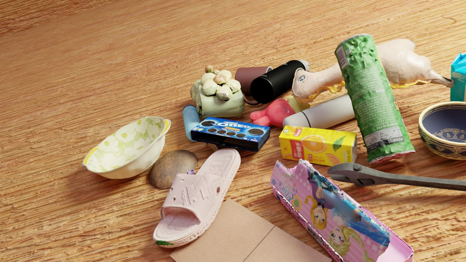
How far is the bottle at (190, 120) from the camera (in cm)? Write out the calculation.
Edge pixels: (189, 104), (195, 141)
True size across the view ≈ 9.1 cm
Apparent size = √((195 - 189)² + (141 - 104)²) = 37 px
Focal length ≈ 330 px
Depth = focal length × true size / apparent size = 330 × 9.1 / 37 = 81.2 cm
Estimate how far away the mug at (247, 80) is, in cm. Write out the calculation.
Edge pixels: (253, 67), (253, 105)
True size across the view ≈ 9.8 cm
Apparent size = 105 - 67 = 38 px
Depth = focal length × true size / apparent size = 330 × 9.8 / 38 = 85.1 cm
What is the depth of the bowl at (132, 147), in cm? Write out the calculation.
Edge pixels: (92, 172), (170, 120)
True size across the view ≈ 20.7 cm
Apparent size = √((170 - 92)² + (172 - 120)²) = 94 px
Depth = focal length × true size / apparent size = 330 × 20.7 / 94 = 72.7 cm
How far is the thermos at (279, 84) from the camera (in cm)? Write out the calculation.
Edge pixels: (251, 95), (308, 64)
True size across the view ≈ 15.9 cm
Apparent size = √((308 - 251)² + (95 - 64)²) = 65 px
Depth = focal length × true size / apparent size = 330 × 15.9 / 65 = 80.7 cm
